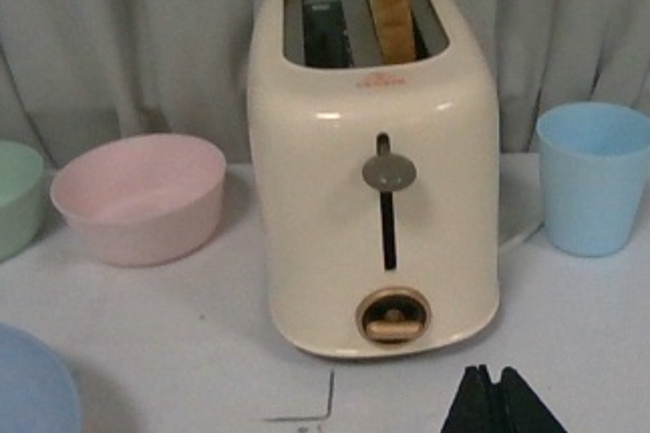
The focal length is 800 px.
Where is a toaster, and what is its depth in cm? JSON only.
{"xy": [377, 158], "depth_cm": 37.1}
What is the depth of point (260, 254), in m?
0.557
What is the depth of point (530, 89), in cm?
61.6
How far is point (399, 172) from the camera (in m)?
0.368
